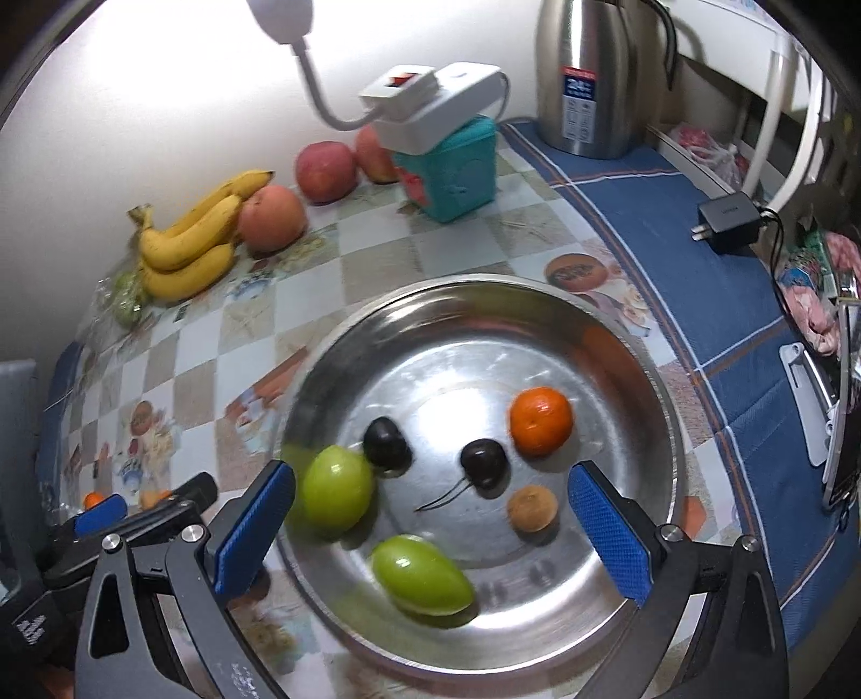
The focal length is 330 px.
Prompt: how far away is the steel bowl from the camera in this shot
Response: It's 22 centimeters away.

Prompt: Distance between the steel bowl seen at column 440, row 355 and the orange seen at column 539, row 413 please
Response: The distance is about 8 centimeters.

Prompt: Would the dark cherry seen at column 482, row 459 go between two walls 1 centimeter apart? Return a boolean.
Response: false

